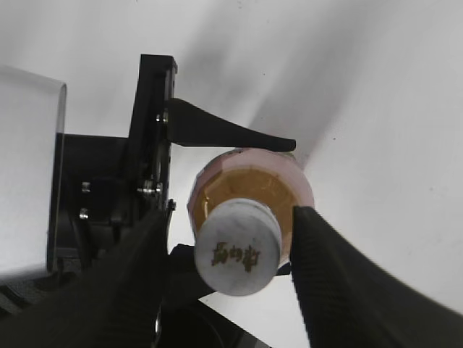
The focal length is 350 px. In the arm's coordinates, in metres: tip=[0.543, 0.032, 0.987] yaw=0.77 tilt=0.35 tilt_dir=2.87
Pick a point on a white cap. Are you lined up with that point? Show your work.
White cap: pixel (239, 239)
Going straight down, the gripper lands at: (229, 235)
Gap right in the image ~ 0.004 m
Gap up in the image ~ 0.000 m
Image right, in the arm's axes = (cos(yaw), sin(yaw)) = (cos(0.77), sin(0.77)) = (0.718, 0.696)
Image up, in the arm's axes = (-sin(yaw), cos(yaw)) = (-0.696, 0.718)
Move = gap right * image right + gap up * image up = 0.004 * (0.718, 0.696) + 0.000 * (-0.696, 0.718) = (0.003, 0.003) m
New position = tip + move = (0.543, 0.032) + (0.003, 0.003) = (0.546, 0.035) m
Length of the move = sqrt(0.003**2 + 0.003**2) = 0.004 m
Lined up (within 0.02 m)? 0.004 < 0.02, so yes
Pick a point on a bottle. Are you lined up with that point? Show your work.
Bottle: pixel (247, 192)
Going straight down, the gripper lands at: (229, 235)
Gap right in the image ~ 0.001 m
Gap up in the image ~ 0.007 m
Image right, in the arm's axes = (cos(yaw), sin(yaw)) = (cos(0.77), sin(0.77)) = (0.718, 0.696)
Image up, in the arm's axes = (-sin(yaw), cos(yaw)) = (-0.696, 0.718)
Move = gap right * image right + gap up * image up = 0.001 * (0.718, 0.696) + 0.007 * (-0.696, 0.718) = (-0.004, 0.006) m
New position = tip + move = (0.543, 0.032) + (-0.004, 0.006) = (0.539, 0.038) m
Length of the move = sqrt((-0.004)**2 + 0.006**2) = 0.007 m
Lined up (within 0.02 m)? 0.007 < 0.02, so yes
